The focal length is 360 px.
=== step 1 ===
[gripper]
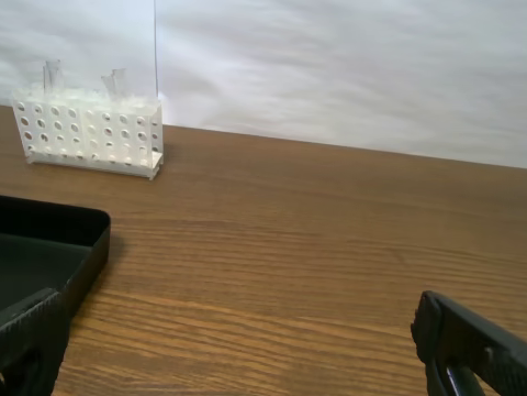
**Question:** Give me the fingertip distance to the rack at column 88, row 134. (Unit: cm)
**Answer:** approximately 43.7 centimetres

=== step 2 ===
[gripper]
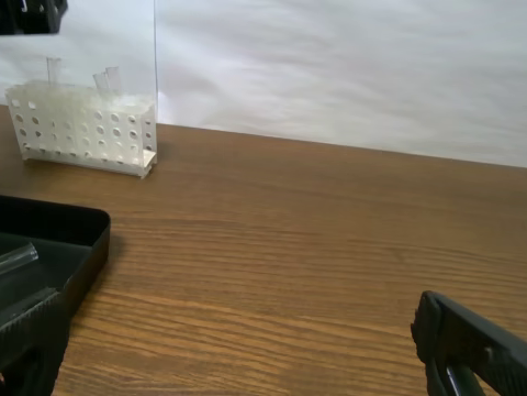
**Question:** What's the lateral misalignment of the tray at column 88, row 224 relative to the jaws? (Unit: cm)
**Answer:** 15.1 centimetres to the left

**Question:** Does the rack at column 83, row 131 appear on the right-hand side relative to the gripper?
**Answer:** no

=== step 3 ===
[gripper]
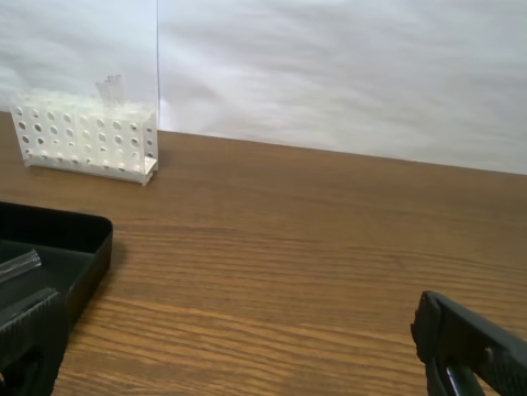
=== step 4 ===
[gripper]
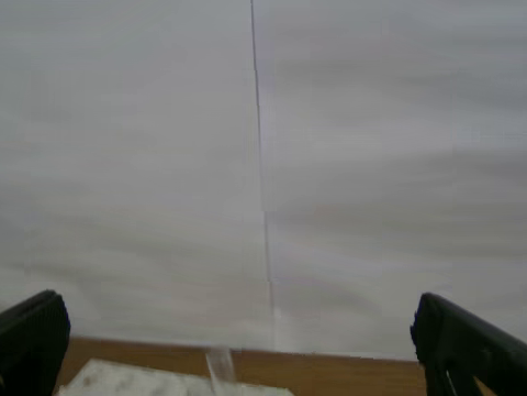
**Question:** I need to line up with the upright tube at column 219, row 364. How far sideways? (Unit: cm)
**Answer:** 2.8 centimetres to the left

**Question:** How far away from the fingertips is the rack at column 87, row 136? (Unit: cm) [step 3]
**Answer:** approximately 43.8 centimetres

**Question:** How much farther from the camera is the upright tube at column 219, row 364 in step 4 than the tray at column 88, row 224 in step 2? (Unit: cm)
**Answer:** 6.4 centimetres

